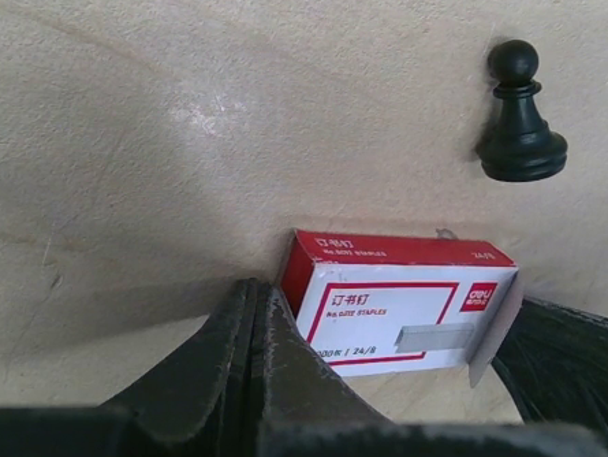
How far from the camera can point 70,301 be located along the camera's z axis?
0.130 m

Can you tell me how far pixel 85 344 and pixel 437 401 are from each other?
13.1 centimetres

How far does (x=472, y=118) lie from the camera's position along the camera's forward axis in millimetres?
152

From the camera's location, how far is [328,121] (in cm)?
13.4

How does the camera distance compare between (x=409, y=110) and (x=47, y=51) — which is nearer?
(x=47, y=51)

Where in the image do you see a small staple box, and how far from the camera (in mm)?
[390, 298], 152 mm

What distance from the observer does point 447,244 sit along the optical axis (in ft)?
0.549

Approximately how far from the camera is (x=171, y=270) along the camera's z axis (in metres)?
0.137

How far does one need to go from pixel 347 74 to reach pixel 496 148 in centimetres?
4.4

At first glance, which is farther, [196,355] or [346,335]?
[346,335]

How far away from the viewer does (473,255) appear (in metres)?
0.166

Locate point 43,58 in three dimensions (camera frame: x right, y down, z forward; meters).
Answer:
(-0.047, -0.030, 0.102)

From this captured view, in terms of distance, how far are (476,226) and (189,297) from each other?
87mm

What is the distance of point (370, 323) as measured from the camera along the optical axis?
0.502 feet

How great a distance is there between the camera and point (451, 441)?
0.034 m

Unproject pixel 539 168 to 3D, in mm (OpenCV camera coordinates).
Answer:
(57, -15, 144)

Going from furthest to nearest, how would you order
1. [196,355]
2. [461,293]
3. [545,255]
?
[545,255]
[461,293]
[196,355]

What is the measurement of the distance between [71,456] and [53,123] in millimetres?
89
